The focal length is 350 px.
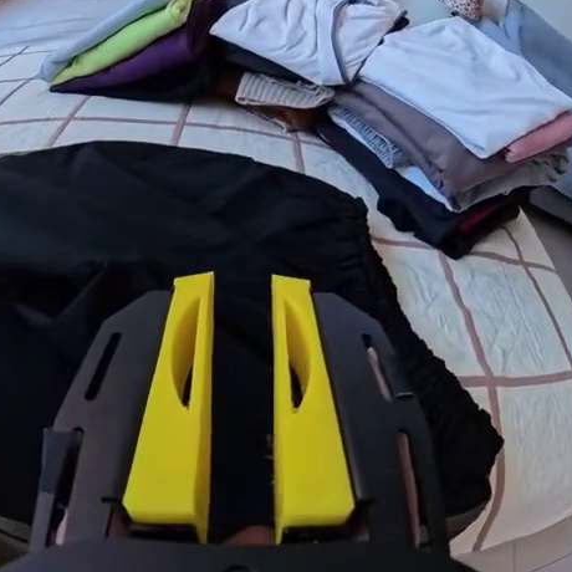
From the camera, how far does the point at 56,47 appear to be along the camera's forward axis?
65.6cm

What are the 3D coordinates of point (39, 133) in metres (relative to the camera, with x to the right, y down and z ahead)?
(-0.373, -0.250, 0.430)

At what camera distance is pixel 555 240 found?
5.782ft

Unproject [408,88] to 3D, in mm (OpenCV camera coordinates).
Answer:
(159, -252, 398)

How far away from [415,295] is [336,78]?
30.4 cm

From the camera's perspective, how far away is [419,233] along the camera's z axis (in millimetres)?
461

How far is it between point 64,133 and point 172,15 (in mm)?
247

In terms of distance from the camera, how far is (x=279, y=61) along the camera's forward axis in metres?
0.45

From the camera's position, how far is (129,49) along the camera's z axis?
46.2 centimetres

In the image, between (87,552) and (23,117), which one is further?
(23,117)

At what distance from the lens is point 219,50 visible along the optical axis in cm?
49.3

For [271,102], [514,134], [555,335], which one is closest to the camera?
[514,134]

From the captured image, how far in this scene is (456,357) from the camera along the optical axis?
0.35 meters

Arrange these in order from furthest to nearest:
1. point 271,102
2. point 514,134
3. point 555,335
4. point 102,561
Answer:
point 271,102 → point 555,335 → point 514,134 → point 102,561

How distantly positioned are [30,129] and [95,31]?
199mm

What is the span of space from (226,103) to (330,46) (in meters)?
0.22

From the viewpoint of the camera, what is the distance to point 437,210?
426 mm

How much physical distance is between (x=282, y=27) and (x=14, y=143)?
44.0cm

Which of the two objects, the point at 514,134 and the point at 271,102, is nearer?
the point at 514,134

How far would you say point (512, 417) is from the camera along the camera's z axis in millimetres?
318

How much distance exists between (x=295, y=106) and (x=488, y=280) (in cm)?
37.8

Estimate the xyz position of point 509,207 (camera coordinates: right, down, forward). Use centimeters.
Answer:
(36.9, -13.6, 51.0)

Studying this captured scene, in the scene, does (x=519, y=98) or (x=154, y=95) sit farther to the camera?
(x=154, y=95)
